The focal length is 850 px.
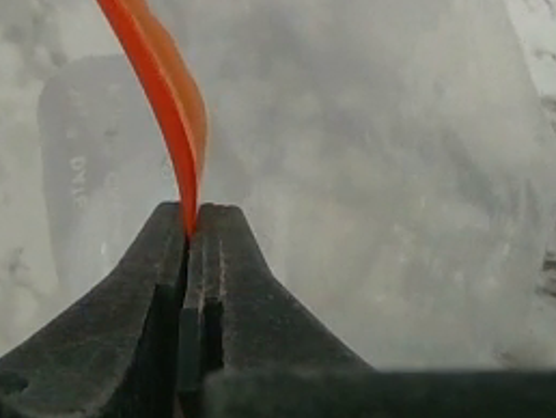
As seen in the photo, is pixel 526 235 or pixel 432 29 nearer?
pixel 526 235

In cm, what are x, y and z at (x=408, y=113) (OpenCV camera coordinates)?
(7.3, -5.5, 48.1)

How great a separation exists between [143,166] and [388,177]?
0.138 metres

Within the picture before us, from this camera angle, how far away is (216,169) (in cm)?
47.3

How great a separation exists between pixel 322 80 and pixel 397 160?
0.066m

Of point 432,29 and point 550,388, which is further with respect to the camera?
point 432,29

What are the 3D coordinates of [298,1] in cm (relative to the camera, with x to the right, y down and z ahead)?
(1.2, -12.7, 51.1)

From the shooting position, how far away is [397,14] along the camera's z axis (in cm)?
50.9

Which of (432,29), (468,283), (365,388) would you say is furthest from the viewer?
(432,29)

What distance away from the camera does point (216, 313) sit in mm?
96

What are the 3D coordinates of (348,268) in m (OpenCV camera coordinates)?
(0.036, 0.030, 0.448)

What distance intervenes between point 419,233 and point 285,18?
0.508 ft

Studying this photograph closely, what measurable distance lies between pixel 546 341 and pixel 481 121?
0.406 feet

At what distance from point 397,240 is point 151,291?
0.359 m

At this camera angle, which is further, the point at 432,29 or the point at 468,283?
the point at 432,29

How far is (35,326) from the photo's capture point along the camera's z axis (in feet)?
1.490

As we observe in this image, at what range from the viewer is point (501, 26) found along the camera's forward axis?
495mm

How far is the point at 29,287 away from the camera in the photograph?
46.3 cm

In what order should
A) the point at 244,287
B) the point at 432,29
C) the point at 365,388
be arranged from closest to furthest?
the point at 365,388
the point at 244,287
the point at 432,29

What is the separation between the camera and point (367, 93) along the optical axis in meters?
0.487

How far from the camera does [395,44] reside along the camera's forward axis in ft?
1.641

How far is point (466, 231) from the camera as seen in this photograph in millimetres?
450

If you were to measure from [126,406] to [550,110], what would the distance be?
44.0 cm
